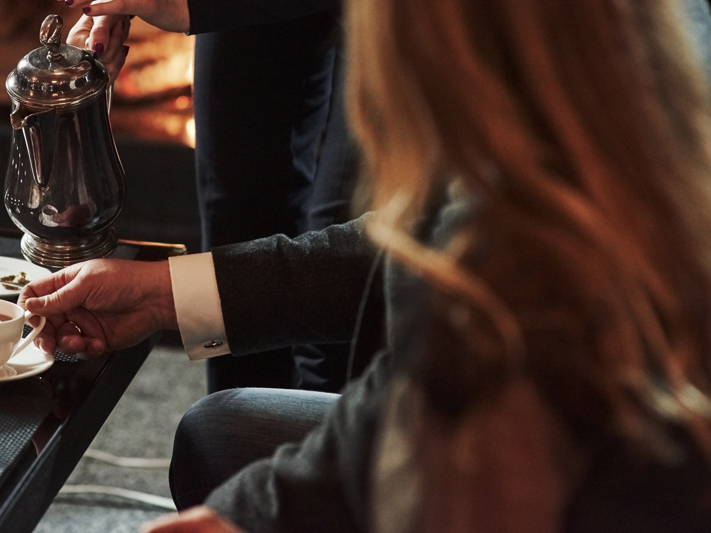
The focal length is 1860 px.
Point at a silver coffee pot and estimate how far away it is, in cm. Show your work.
Pixel: (62, 154)
Edges: (54, 15), (69, 263)
Span in the image = √((69 − 54)² + (263 − 15)²) = 248 px
True span ≈ 29.0 cm
Distance from the camera = focal length × true span / span in the image = 1860 × 29.0 / 248 = 217.5 cm
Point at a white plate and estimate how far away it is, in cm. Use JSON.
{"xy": [1, 374], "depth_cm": 187.0}
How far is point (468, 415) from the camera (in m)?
1.451
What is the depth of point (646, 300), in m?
1.475
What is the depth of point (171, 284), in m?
2.056
